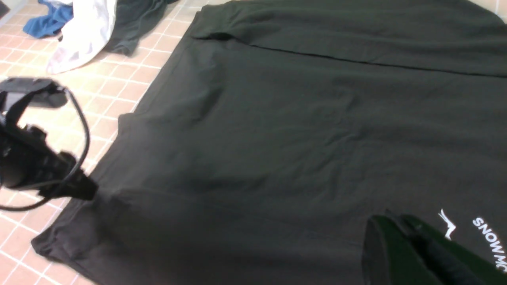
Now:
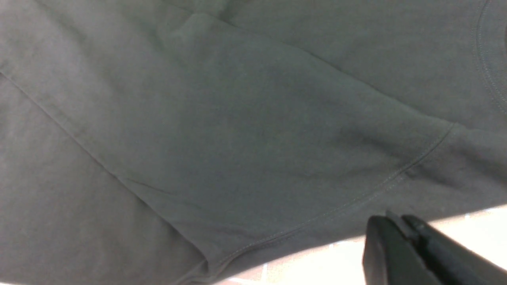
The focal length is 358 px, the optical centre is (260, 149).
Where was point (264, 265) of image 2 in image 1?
out of view
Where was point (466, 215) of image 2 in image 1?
out of view
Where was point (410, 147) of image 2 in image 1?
out of view
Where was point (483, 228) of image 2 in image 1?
out of view
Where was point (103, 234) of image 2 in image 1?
out of view
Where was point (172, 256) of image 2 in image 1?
out of view
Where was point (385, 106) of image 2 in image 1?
out of view
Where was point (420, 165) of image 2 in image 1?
out of view
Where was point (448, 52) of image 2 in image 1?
out of view
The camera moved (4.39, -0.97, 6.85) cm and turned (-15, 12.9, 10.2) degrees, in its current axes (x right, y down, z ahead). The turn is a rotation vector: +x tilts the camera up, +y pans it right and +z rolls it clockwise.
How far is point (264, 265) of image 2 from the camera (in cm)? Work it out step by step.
Same point in image 1: out of view, so can't triangulate
Depth by eye ≈ 27.6 cm
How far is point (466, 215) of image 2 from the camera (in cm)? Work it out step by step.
Same point in image 1: out of view, so can't triangulate
Depth by eye ≈ 26.2 cm
